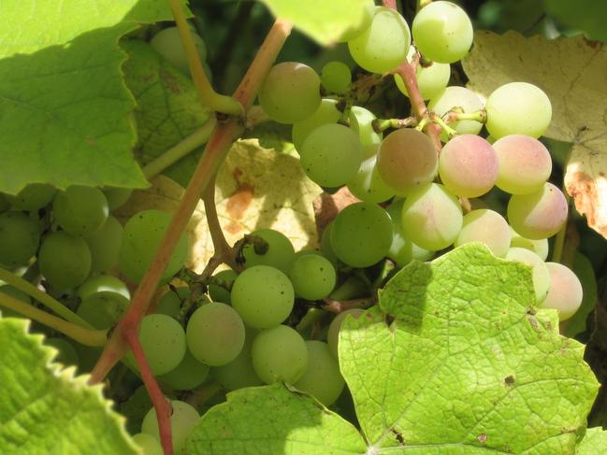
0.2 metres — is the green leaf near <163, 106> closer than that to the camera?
Nope.
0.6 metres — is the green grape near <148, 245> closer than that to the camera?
Yep.
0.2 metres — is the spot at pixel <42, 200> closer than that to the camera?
Nope.
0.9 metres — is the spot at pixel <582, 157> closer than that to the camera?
Yep.
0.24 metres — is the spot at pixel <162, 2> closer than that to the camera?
Nope.
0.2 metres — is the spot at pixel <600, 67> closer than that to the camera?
Nope.
